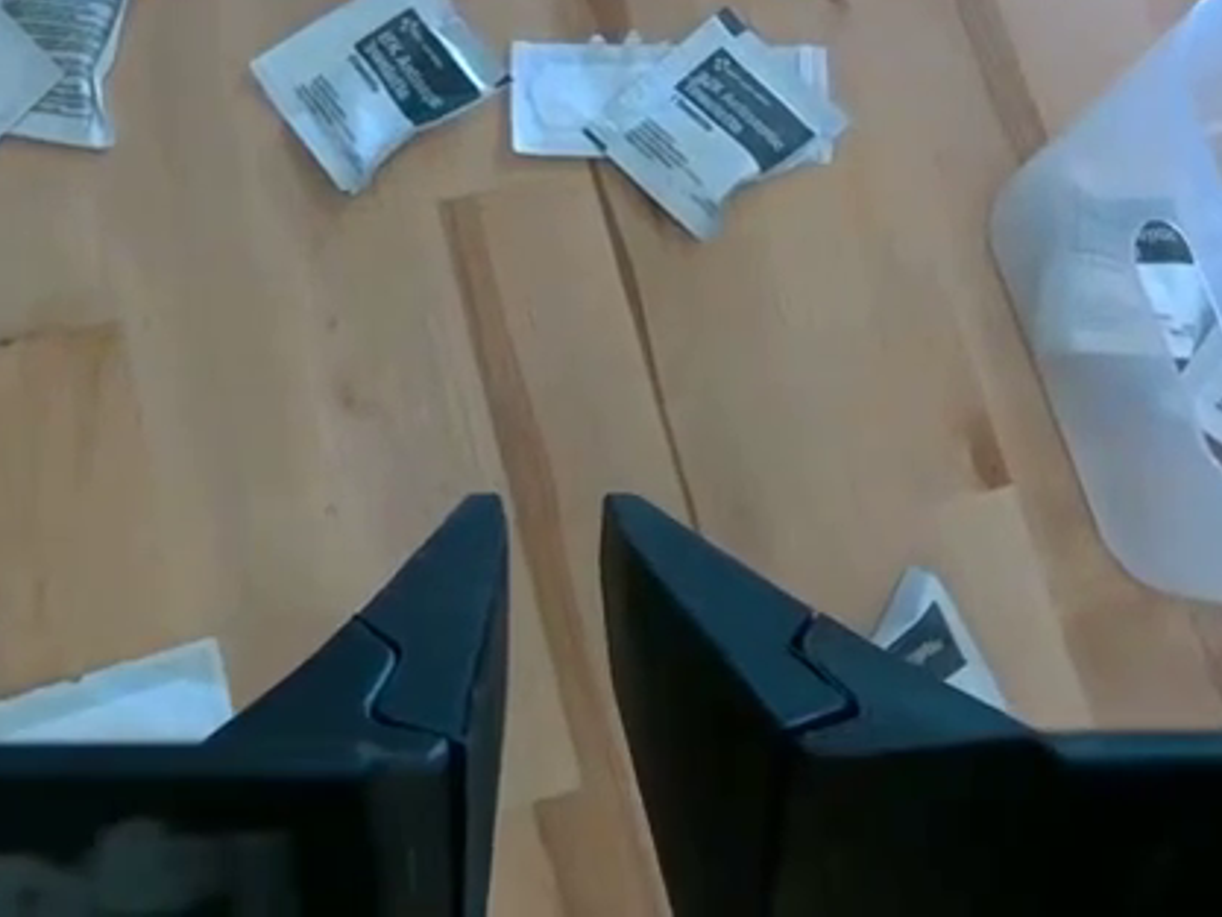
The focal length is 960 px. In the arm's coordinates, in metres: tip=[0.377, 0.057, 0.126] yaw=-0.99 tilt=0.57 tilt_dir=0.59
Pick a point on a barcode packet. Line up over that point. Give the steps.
Barcode packet: at (713, 124)
Where the gripper would land: (531, 568)
Offset right in the image ~ 0.050 m
Offset up in the image ~ 0.119 m
Image right, in the arm's axes = (cos(yaw), sin(yaw)) = (cos(-0.99), sin(-0.99)) = (0.549, -0.836)
Image up, in the arm's axes = (-sin(yaw), cos(yaw)) = (0.836, 0.549)
Move = offset right * image right + offset up * image up = 0.050 * (0.549, -0.836) + 0.119 * (0.836, 0.549) = (0.127, 0.024) m
Target = tip + move = (0.377, 0.057) + (0.127, 0.024) = (0.504, 0.081) m
Distance to move = sqrt(0.127**2 + 0.024**2) = 0.129 m
Lined up to begin with (within 0.02 m)? 0.129 >= 0.02, so no
